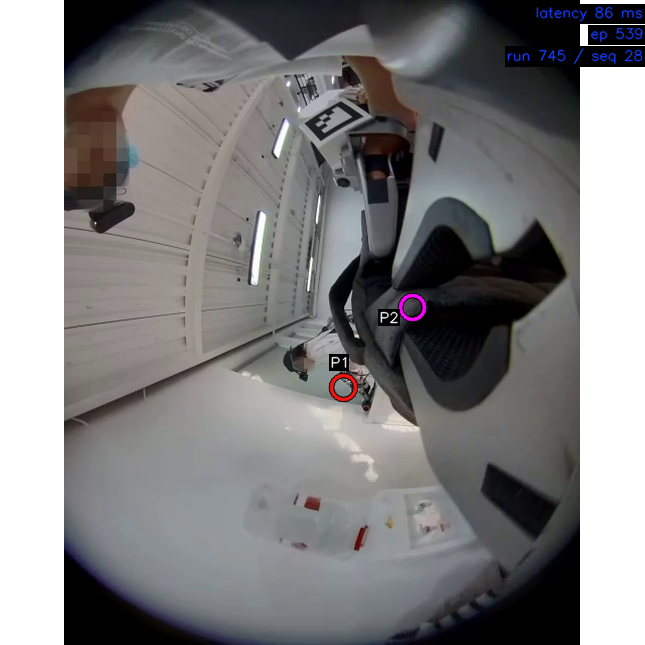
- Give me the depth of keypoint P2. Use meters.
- Roughly 0.1 m.
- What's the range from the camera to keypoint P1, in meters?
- Roughly 1.8 m.
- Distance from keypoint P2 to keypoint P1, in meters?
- Roughly 2.0 m.
